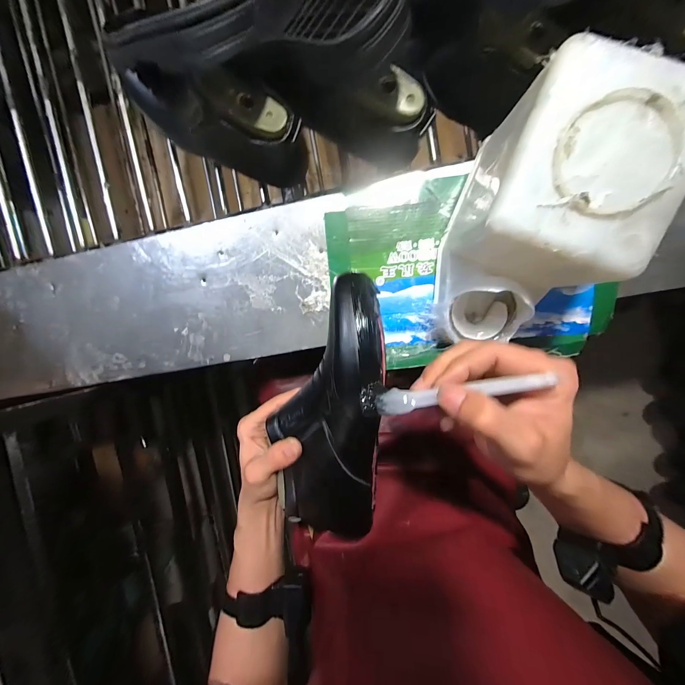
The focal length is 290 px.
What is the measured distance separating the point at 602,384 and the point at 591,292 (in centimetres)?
119.0

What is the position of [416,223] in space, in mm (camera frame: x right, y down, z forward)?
(101, -163, 392)

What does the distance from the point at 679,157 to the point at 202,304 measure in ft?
1.73

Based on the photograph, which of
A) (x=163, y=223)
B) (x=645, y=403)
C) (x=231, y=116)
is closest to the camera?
(x=231, y=116)

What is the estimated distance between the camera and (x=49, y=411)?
40.1cm

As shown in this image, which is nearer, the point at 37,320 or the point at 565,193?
the point at 565,193

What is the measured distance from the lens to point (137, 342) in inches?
18.63

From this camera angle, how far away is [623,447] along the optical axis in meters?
1.18

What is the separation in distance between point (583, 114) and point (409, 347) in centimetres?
27.5

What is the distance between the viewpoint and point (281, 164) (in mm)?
408

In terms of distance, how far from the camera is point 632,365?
1.11 m

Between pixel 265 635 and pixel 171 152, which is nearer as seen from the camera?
pixel 265 635

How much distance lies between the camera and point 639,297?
40.37 inches

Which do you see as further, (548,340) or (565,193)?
(548,340)

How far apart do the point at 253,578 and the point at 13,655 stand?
0.40 meters

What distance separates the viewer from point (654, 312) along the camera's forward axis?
998 millimetres

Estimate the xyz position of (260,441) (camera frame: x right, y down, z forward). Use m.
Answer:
(-0.098, 0.117, 0.342)

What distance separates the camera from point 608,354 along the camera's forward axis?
1.19 meters

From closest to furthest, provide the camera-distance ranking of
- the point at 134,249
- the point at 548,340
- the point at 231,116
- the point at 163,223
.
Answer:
the point at 231,116, the point at 548,340, the point at 134,249, the point at 163,223

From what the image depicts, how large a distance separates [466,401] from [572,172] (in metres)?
0.20

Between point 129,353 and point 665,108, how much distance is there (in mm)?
673

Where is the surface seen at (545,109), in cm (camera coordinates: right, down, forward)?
(15.2, -17.5, 21.6)

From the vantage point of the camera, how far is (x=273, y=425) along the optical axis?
32.4cm
